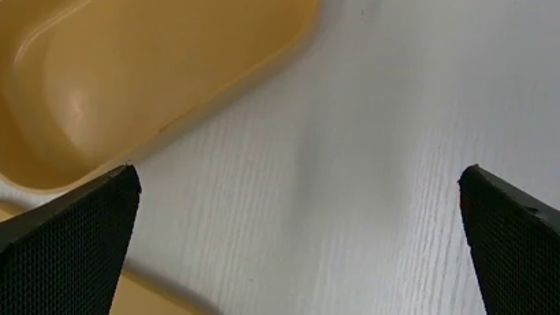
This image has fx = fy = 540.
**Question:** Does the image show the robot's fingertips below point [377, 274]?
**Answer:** no

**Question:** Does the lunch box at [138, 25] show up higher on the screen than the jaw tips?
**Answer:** yes

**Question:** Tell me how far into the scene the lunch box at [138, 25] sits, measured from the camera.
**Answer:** 11.6 inches

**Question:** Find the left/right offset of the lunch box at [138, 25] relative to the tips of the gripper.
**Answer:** left by 3.5 inches

